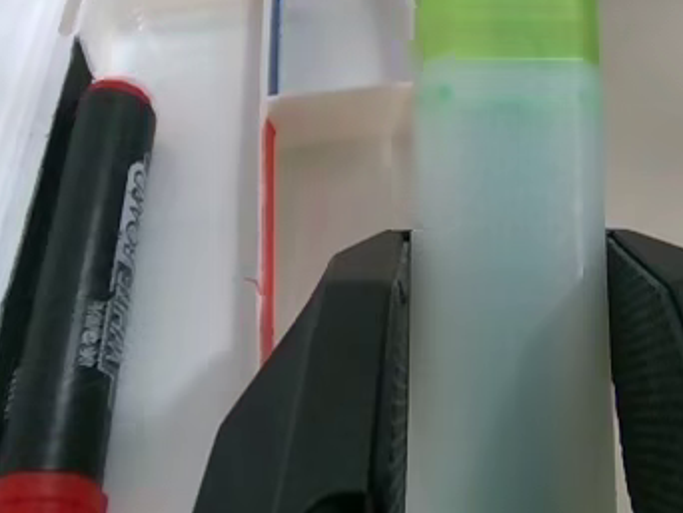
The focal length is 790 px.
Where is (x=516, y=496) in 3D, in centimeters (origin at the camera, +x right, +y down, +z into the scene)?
(1.9, 2.5, 8.3)

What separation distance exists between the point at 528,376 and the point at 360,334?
0.075 feet

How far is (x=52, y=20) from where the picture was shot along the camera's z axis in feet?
0.62

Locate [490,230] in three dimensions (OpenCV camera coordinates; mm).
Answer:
(17, -3, 91)

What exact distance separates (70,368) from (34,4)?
3.43 inches

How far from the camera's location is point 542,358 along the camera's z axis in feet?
0.28

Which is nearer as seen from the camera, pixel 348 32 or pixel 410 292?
pixel 410 292

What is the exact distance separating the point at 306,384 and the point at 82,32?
0.542 feet

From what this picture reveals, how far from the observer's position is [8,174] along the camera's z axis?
164 mm

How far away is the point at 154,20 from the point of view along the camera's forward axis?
0.749ft

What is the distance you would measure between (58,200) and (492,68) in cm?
11.0

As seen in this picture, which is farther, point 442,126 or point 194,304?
point 194,304

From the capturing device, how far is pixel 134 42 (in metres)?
0.22

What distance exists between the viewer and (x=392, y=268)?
87mm

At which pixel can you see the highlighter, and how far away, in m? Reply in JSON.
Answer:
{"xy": [506, 320], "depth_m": 0.088}

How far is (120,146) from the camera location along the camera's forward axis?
0.600 ft

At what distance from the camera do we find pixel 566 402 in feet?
0.28

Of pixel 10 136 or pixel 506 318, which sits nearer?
pixel 506 318
